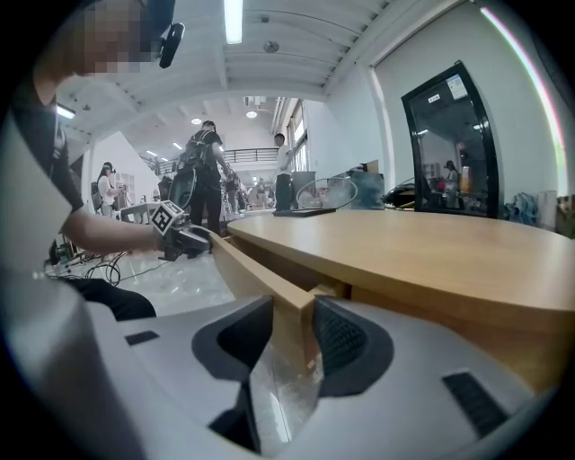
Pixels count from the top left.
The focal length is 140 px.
the surface at [326, 106] camera depth:
2.28 metres
the surface at [311, 267] distance to camera:
0.13 metres
dist the surface at [326, 106] to the surface at [226, 140]:
5.97 metres
direct distance the surface at [297, 110]–the surface at [375, 206]:
5.92 metres
depth at the surface at [324, 121]:
2.49 metres
